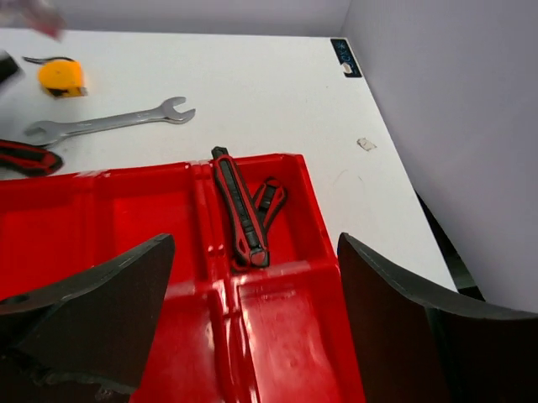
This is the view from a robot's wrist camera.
Give the pixel coordinates of any containers.
Answer:
[286, 336]
Tell me if the silver wrench at [108, 123] is further right than the fingers. Answer yes or no.
Answer:
No
